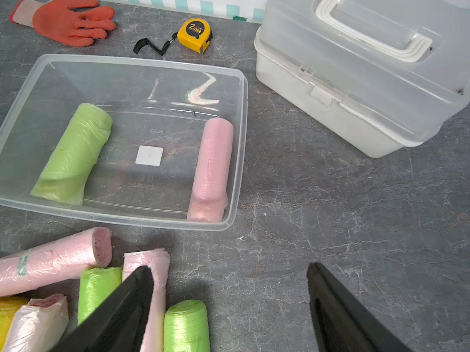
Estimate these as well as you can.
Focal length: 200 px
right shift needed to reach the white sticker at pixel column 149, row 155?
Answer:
No
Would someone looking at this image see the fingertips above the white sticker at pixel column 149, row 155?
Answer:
No
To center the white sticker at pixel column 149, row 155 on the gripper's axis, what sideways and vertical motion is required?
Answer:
13.2 cm to the left; 4.4 cm down
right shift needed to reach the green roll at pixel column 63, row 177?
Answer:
No
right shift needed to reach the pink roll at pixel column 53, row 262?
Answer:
No
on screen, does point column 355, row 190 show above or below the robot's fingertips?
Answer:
Above
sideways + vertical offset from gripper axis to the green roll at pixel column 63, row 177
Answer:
22.7 cm to the left; 4.7 cm down
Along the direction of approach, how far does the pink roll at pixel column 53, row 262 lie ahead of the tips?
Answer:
10.4 cm
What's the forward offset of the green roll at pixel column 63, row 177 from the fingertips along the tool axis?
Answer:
17.5 cm
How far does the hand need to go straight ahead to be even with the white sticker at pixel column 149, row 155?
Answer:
24.1 cm
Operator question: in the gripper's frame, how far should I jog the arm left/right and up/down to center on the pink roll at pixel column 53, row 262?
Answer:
21.2 cm to the left; 11.7 cm down
